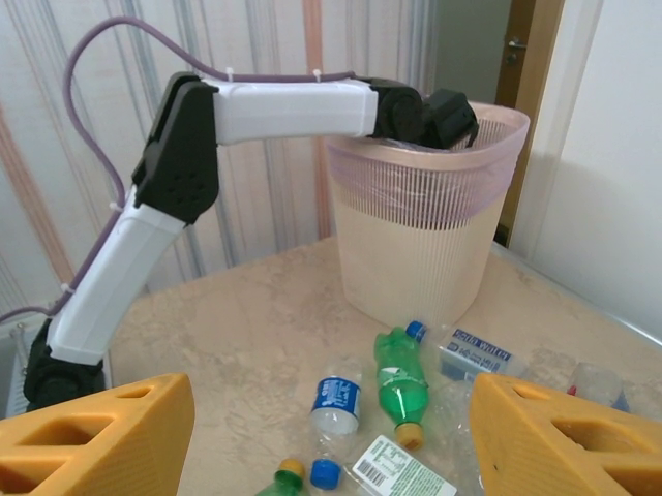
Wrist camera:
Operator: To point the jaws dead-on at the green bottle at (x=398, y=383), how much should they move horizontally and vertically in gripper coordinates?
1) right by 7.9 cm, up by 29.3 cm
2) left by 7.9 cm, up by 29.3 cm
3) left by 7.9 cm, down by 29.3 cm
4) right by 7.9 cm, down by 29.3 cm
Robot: 4)
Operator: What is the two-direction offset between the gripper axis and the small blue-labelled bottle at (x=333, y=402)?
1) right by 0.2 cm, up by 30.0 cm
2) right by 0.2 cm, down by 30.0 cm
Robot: 2)
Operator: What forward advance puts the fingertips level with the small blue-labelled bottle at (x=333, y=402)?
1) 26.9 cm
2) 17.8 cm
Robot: 1)
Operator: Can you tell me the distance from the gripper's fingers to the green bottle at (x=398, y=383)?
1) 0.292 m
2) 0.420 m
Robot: 2)
